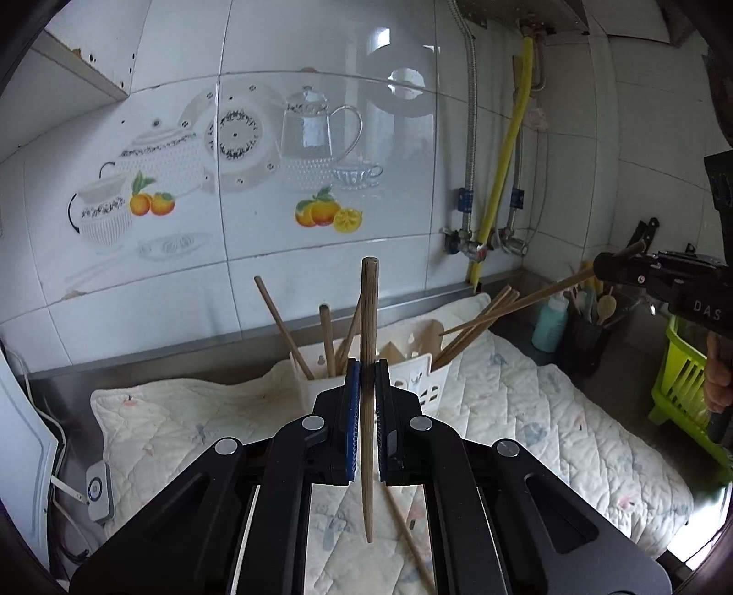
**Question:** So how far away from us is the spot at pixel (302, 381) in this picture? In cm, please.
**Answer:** 26.4 cm.

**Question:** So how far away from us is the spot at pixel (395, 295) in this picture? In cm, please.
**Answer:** 50.0 cm.

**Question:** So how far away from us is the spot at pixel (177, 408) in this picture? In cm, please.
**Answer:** 33.4 cm.

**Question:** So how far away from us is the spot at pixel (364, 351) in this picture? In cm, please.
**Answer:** 12.5 cm.

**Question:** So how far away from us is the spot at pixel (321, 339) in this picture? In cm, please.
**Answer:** 43.4 cm.

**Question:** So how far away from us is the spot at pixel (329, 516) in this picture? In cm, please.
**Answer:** 24.5 cm.

